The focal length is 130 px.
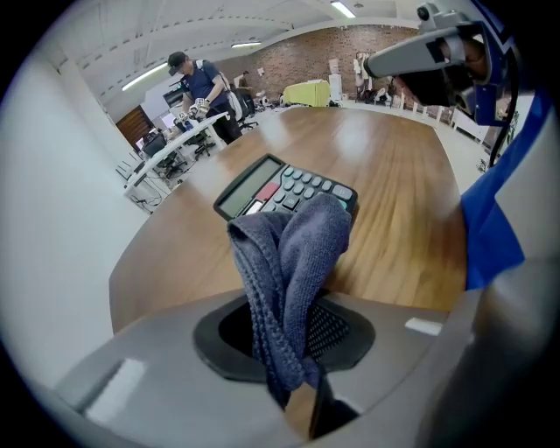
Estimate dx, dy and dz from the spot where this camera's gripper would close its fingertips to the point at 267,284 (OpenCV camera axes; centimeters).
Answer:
(-1.6, -1.3, -2.6)

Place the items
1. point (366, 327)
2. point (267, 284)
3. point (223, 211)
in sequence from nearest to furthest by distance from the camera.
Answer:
point (366, 327), point (267, 284), point (223, 211)

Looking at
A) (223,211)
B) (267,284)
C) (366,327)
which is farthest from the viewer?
(223,211)

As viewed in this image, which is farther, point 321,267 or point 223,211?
point 223,211

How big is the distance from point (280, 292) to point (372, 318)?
0.058 m

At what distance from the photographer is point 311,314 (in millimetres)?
78

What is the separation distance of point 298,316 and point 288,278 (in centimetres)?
2.7

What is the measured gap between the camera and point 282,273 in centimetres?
9.3

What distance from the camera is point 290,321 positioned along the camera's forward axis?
75mm

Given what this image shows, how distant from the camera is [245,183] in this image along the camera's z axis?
169mm

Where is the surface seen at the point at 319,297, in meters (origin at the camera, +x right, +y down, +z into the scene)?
(0.029, 0.051, 0.084)

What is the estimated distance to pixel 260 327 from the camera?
0.069 metres

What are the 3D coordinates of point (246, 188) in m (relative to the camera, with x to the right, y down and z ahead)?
(-0.043, -0.048, 0.167)

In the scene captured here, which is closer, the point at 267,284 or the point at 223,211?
the point at 267,284

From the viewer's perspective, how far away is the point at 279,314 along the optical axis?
7.9cm

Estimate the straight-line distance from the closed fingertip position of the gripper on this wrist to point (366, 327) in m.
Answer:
0.071

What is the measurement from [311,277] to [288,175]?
131 millimetres

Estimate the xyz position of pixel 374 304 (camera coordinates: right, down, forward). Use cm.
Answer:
(6.0, 5.1, 6.5)

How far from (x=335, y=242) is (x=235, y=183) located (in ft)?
0.464

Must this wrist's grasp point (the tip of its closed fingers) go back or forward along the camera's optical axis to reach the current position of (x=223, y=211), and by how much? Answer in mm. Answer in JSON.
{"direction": "forward", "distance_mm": 48}

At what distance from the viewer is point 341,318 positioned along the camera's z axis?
0.058 m

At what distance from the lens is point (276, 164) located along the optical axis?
0.586 feet

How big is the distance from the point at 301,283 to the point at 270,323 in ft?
0.103

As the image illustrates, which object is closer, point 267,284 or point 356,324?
point 356,324

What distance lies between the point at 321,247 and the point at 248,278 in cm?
5.5

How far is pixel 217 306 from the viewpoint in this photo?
0.069 metres
